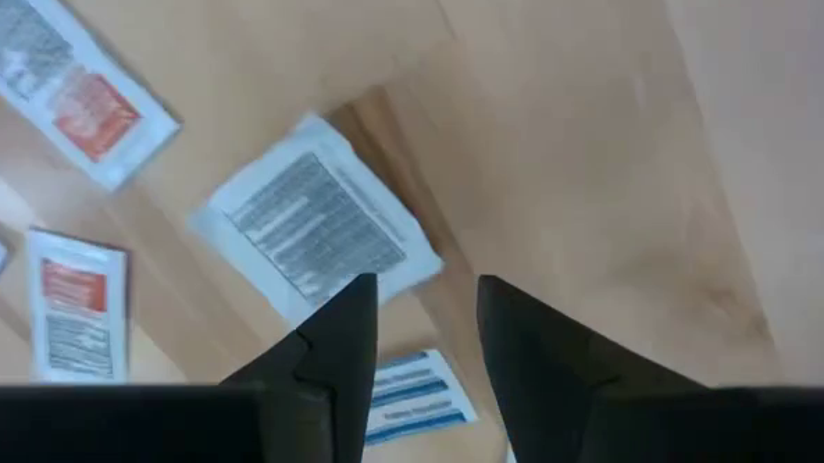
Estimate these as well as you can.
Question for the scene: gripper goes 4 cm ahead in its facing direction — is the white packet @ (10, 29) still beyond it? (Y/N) N
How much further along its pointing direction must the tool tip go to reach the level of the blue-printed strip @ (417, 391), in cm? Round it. That'd be 2 cm.
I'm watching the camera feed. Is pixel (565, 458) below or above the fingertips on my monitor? In the photo, pixel (565, 458) is below the fingertips.
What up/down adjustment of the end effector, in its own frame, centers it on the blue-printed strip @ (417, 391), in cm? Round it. Shift 5 cm down.
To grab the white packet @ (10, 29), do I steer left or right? Confirmed: left.
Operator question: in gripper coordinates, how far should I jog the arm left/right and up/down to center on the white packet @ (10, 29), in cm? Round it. Move the gripper 10 cm left and 6 cm up.
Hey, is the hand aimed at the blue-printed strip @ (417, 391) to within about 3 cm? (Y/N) N
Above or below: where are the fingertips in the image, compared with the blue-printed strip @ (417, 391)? The fingertips appear above the blue-printed strip @ (417, 391) in the image.
